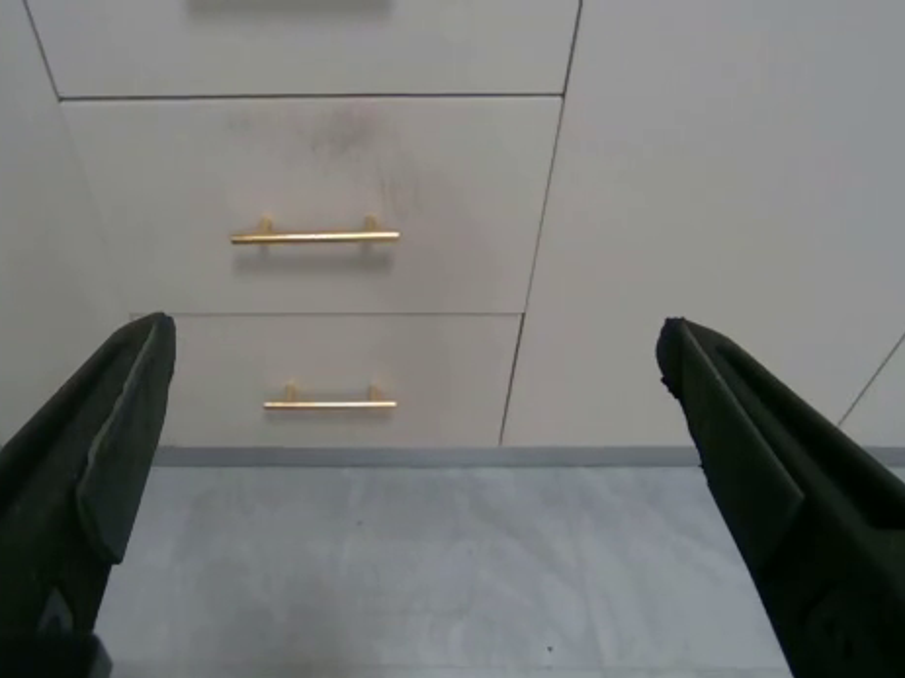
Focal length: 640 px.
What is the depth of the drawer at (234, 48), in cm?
48.3
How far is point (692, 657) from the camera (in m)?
0.687
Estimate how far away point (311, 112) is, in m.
0.519
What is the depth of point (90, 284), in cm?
63.8
